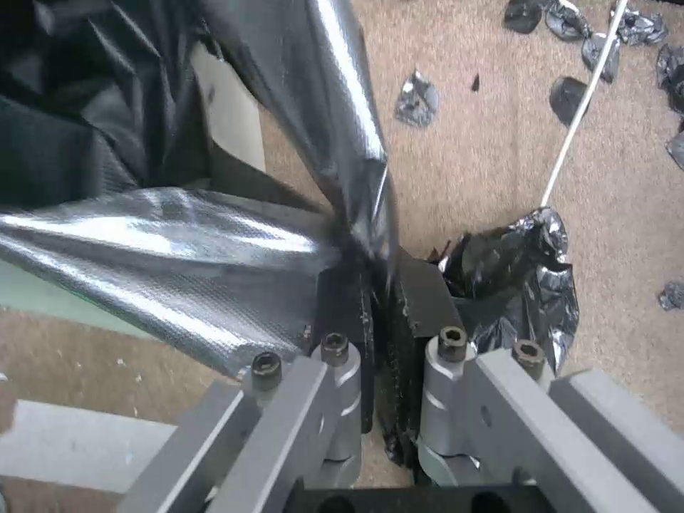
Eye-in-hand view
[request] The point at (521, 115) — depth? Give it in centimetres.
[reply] 45.4
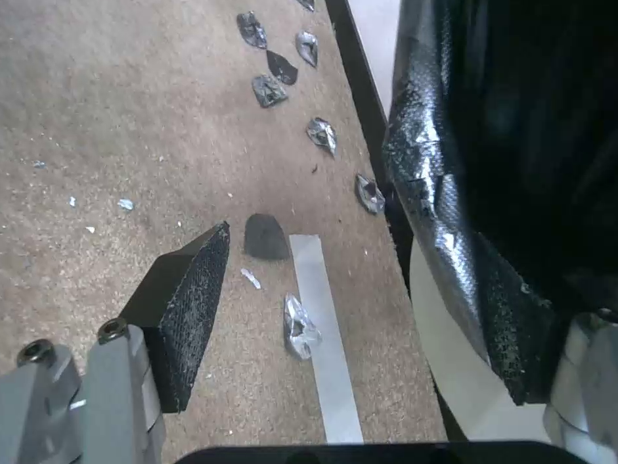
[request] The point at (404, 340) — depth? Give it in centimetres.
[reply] 49.5
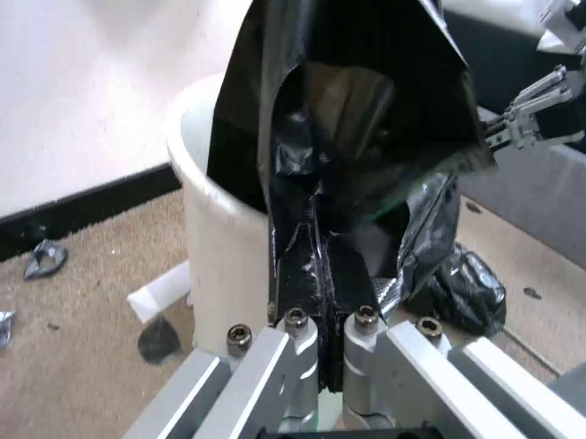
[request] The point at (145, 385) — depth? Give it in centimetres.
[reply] 38.3
